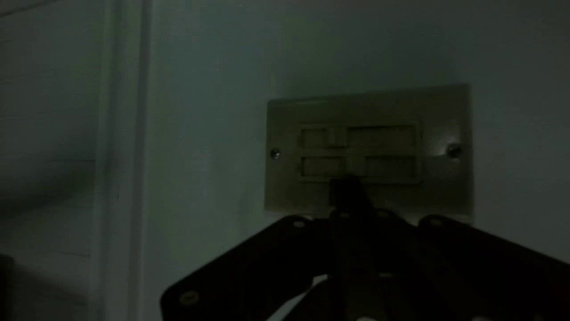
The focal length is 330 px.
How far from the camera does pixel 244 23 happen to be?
261 millimetres

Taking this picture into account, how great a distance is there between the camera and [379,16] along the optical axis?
0.738ft

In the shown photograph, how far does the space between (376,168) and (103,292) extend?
0.270 meters

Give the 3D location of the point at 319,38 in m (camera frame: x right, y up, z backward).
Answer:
(0.024, 0.090, -0.239)

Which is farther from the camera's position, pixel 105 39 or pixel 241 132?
pixel 105 39

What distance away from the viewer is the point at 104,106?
0.305 m

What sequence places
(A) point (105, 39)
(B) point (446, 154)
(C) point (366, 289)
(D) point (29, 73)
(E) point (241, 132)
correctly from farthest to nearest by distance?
(D) point (29, 73) → (A) point (105, 39) → (E) point (241, 132) → (B) point (446, 154) → (C) point (366, 289)

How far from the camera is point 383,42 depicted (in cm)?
22.3

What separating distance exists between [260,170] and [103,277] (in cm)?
18.0

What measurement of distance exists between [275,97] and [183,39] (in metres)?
0.103

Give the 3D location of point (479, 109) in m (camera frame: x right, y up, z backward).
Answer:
(0.118, 0.032, -0.200)

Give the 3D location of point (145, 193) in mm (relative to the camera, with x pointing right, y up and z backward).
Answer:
(-124, -27, -287)

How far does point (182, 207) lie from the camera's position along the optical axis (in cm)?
27.2

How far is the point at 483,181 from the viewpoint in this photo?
197mm

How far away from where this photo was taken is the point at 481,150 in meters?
0.198

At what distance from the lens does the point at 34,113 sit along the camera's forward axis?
13.45 inches

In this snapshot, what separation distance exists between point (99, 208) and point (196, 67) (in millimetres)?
158

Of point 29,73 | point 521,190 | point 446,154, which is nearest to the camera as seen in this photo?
point 446,154

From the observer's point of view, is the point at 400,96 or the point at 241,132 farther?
the point at 241,132

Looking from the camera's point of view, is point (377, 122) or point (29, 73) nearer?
point (377, 122)

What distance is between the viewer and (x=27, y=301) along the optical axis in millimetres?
333

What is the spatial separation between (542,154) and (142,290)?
1.016ft

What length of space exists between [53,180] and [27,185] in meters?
0.038
